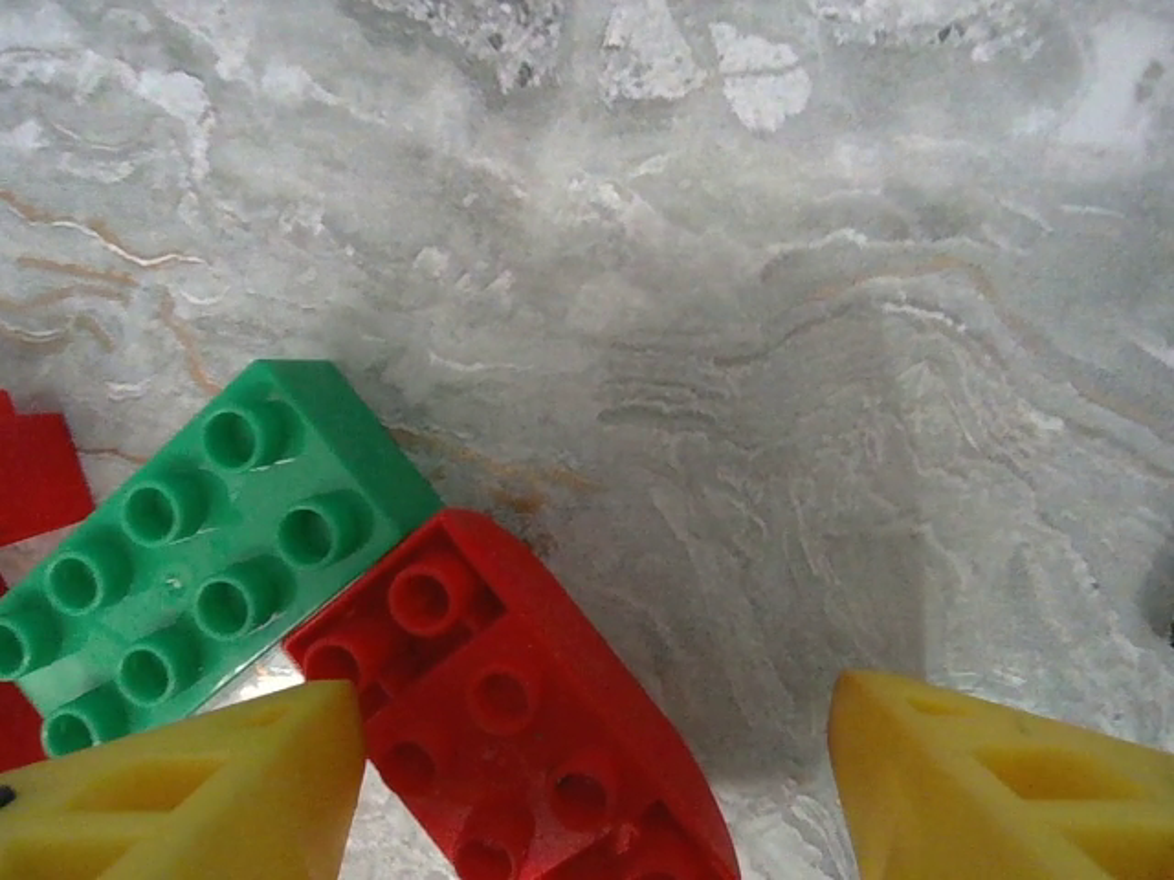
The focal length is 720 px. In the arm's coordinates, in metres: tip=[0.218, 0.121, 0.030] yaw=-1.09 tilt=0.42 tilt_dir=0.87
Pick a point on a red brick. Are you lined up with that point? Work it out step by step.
Red brick: pixel (496, 734)
Going straight down, the gripper lands at: (597, 711)
Gap right in the image ~ -0.012 m
Gap up in the image ~ -0.001 m
Image right, in the arm's axes = (cos(yaw), sin(yaw)) = (cos(-1.09), sin(-1.09)) = (0.462, -0.887)
Image up, in the arm's axes = (-sin(yaw), cos(yaw)) = (0.887, 0.462)
Move = gap right * image right + gap up * image up = -0.012 * (0.462, -0.887) + (-0.001) * (0.887, 0.462) = (-0.006, 0.010) m
Target = tip + move = (0.218, 0.121) + (-0.006, 0.010) = (0.212, 0.131) m
Distance to move = sqrt((-0.006)**2 + 0.010**2) = 0.012 m
Lined up (within 0.02 m)? 0.012 < 0.02, so yes
